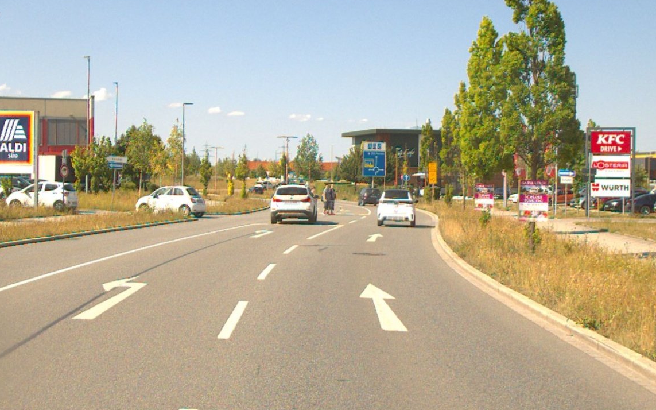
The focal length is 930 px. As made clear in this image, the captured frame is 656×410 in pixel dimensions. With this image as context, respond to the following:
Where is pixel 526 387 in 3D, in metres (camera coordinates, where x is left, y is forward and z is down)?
(-1.52, 7.25, 1.34)

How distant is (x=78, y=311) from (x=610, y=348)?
5872 millimetres

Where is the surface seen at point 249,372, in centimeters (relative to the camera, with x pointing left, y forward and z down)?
(64, 763, 131)

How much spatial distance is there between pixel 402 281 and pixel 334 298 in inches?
118

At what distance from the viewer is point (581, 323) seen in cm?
1040

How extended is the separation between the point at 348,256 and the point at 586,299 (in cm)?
884

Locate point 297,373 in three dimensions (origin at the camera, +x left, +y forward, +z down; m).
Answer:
(0.25, 7.55, 1.30)

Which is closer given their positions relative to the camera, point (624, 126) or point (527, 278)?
point (527, 278)

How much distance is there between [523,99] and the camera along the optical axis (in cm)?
1981

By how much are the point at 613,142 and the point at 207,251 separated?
106ft

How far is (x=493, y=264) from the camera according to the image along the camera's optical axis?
17.3 metres

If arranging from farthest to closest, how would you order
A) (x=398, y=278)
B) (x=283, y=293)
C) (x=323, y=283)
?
(x=398, y=278) → (x=323, y=283) → (x=283, y=293)

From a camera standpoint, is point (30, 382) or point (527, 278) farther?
point (527, 278)

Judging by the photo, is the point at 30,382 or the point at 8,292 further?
the point at 8,292

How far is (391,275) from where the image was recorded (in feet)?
54.0

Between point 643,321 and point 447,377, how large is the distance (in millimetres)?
2729

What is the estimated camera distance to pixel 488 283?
15.4m

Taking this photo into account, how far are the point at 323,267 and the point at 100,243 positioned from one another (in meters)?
9.32

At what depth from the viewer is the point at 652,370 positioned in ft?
26.5

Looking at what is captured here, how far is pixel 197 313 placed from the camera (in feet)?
35.5

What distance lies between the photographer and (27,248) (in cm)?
2240

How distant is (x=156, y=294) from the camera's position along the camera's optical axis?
12586 millimetres

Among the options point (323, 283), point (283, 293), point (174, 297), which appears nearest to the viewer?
point (174, 297)
